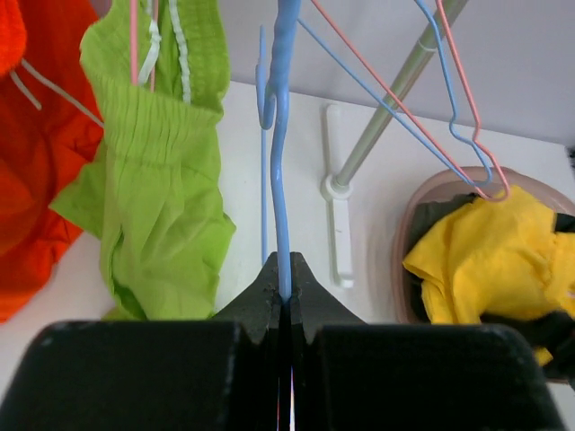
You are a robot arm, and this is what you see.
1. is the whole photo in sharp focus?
no, the gripper up close and parts near the edges look blurry.
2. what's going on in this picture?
a gripper is up close to a drying rack with bright clothes hanging on it, and there's a tub of more fabric on the right.
3. Give me the range from the camera to the spot near (37, 162). (Unit: cm) No need to be exact. Digits only.
45
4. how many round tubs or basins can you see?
just one
5. What's the camera depth reading for the spot at (45, 314), in cm? No need to be exact. Digits only.
48
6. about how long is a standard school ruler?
about 30 cm
7. From the camera, how far is the spot at (255, 249), in cm? No need to be exact. Digits only.
59
8. Quick one: the spot at (191, 402) nearer the lens than the spot at (531, 23)? Write 1 for yes and 0 for no.
1
